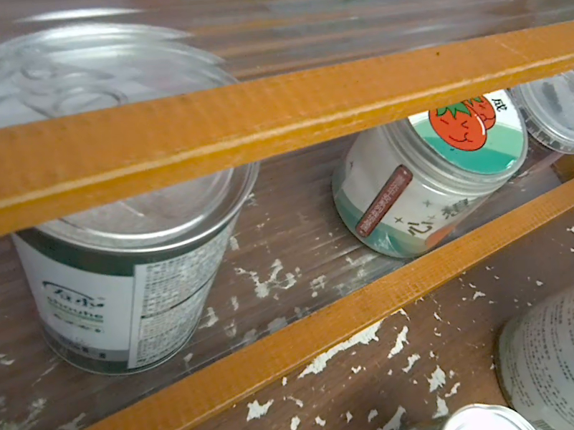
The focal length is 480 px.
lens-to-spot at 71,250 distance: 0.127 meters.
the spot at 143,264 or the spot at 553,155 nearer camera: The spot at 143,264.
spatial distance the spot at 553,155 to the spot at 178,191: 0.288 meters.
the spot at 325,298 depth estimate: 0.282 meters.
farthest of the spot at 208,387 and the spot at 519,408: The spot at 519,408.
sensor-to-spot at 178,191 distance: 0.134 meters.
the spot at 71,250 → the spot at 325,298 length: 0.177 meters.
